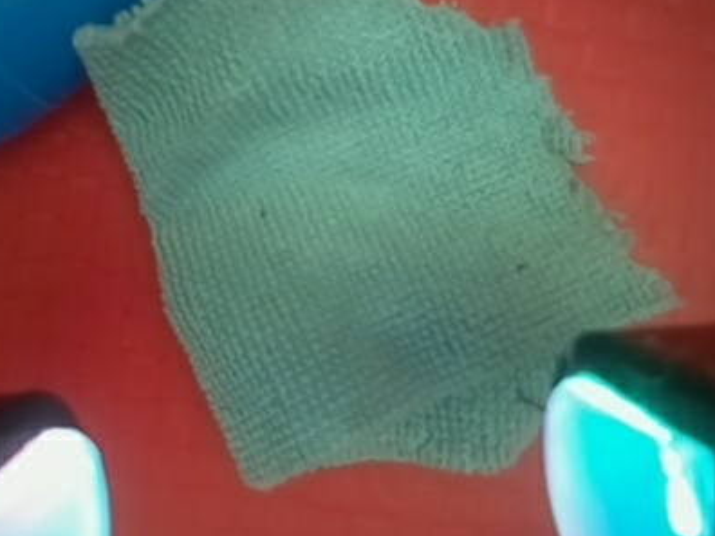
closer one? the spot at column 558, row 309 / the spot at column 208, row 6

the spot at column 208, row 6

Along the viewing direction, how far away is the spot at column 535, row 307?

about 0.105 m

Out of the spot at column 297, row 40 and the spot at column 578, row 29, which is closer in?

the spot at column 297, row 40

